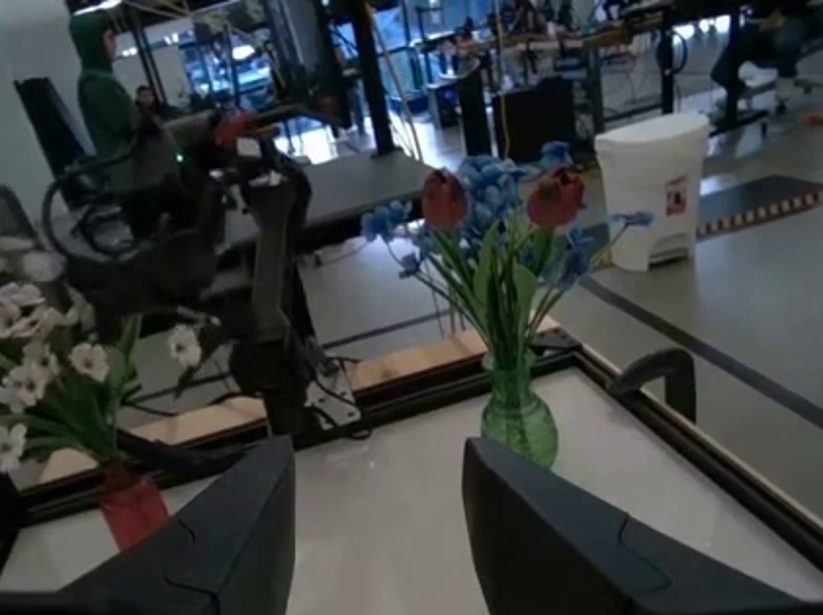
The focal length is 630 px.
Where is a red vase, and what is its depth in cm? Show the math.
Pixel: (133, 508)
Edge pixels: (105, 515), (157, 488)
Size in the image = √((157 − 105)² + (515 − 488)²) = 59 px
Real size ≈ 5.4 cm
Depth = focal length × real size / size in the image = 630 × 5.4 / 59 = 57.7 cm
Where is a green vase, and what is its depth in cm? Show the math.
Pixel: (517, 422)
Edge pixels: (483, 411), (550, 411)
Size in the image = 550 − 483 = 67 px
Real size ≈ 6.3 cm
Depth = focal length × real size / size in the image = 630 × 6.3 / 67 = 59.2 cm
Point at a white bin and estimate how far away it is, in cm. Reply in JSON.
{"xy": [651, 153], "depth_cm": 275.7}
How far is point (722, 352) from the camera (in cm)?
226.9
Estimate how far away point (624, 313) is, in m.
2.704
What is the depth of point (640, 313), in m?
2.671
